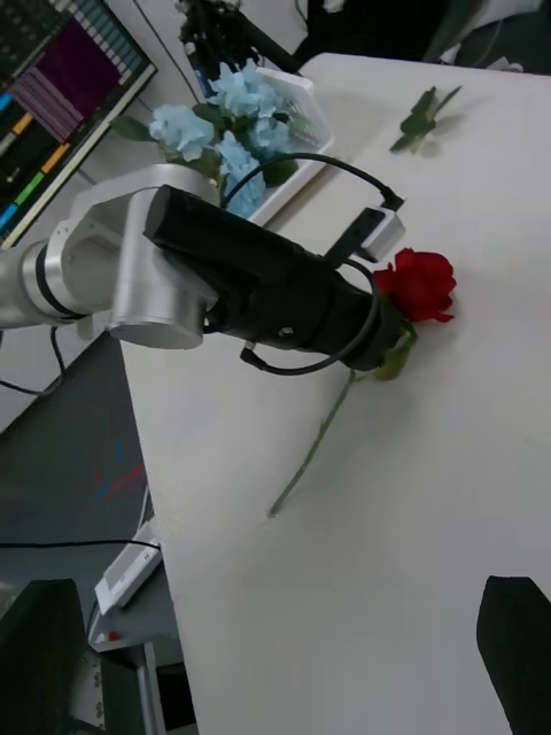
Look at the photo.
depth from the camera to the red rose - 43.3 centimetres
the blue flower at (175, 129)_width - 9.7 centimetres
